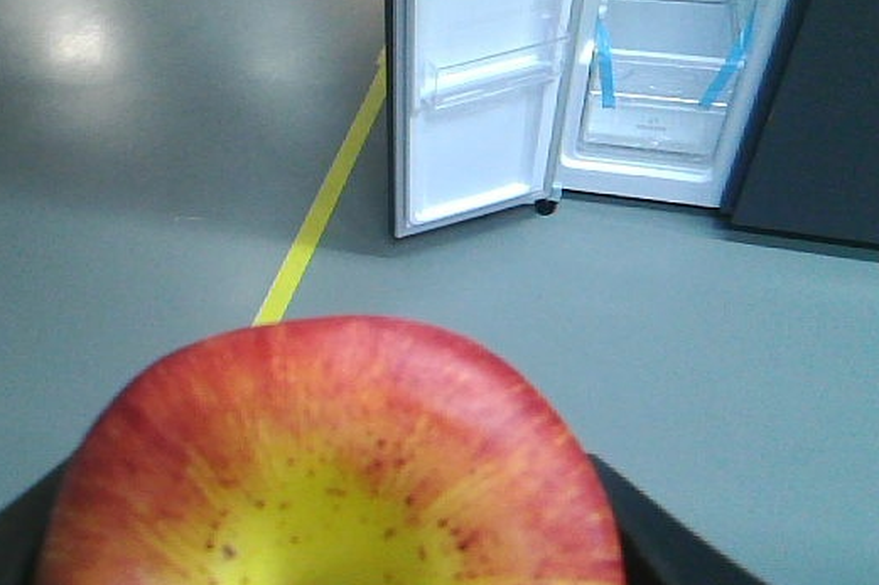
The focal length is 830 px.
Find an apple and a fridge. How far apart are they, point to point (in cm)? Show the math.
Apple: at (329, 523), depth ≈ 8.7 cm
Fridge: at (581, 58), depth ≈ 169.2 cm
Offset in the image plane ≈ 71.5 cm
Depth offset = 169.2 - 8.7 = 160.5 cm
Total distance = sqrt(offset in the image plane^2 + depth offset^2) = sqrt(71.5^2 + 160.5^2) = 175.7 cm
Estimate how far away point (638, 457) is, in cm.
145.0
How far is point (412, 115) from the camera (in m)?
1.586
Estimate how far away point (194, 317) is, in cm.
176.0
